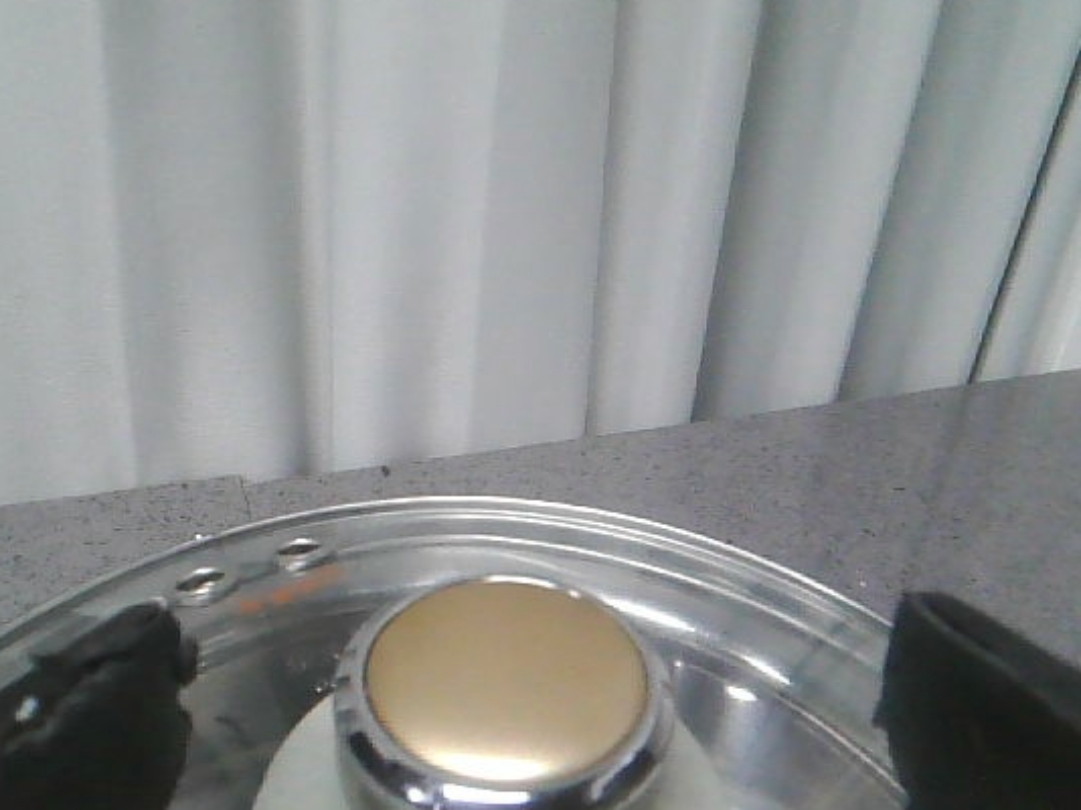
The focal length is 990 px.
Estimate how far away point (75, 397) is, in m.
0.473
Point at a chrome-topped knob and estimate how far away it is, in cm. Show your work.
Pixel: (503, 709)
Edges: (339, 746), (667, 746)
Apparent size = 667 - 339 = 328 px
Physical size ~ 4.1 cm
Depth = focal length * physical size / apparent size = 990 * 4.1 / 328 = 12.4 cm
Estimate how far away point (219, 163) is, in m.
0.449
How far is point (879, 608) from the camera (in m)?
0.483
